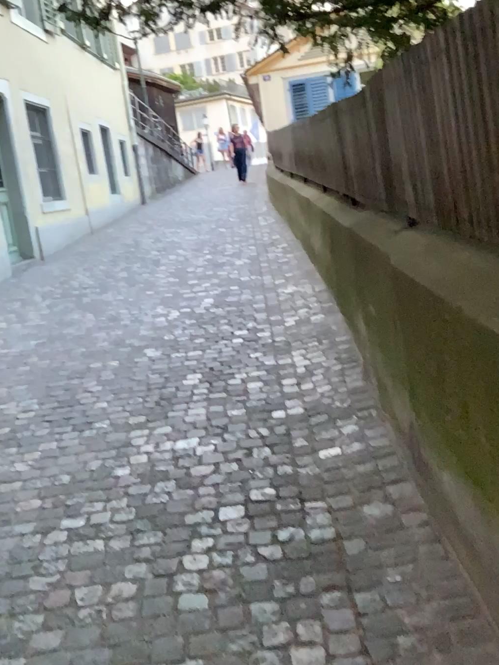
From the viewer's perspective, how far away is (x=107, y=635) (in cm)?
233

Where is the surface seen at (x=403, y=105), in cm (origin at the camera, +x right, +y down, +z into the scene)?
(55, -82, 280)

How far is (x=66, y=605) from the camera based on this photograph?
2.50 m

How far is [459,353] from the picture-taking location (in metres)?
2.06

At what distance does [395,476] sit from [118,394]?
76.0 inches

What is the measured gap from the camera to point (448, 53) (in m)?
2.10

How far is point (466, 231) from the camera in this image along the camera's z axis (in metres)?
2.40

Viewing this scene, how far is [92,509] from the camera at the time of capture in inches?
123

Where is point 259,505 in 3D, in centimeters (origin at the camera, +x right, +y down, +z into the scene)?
(4, 64, 299)

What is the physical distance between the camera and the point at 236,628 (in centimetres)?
230

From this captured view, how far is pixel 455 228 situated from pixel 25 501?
6.56ft

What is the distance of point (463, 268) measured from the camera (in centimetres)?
222

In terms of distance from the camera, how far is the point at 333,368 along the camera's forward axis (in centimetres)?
441

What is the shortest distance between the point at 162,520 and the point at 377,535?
2.64 ft

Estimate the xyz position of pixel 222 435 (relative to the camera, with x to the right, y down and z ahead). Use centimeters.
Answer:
(-13, 47, 370)
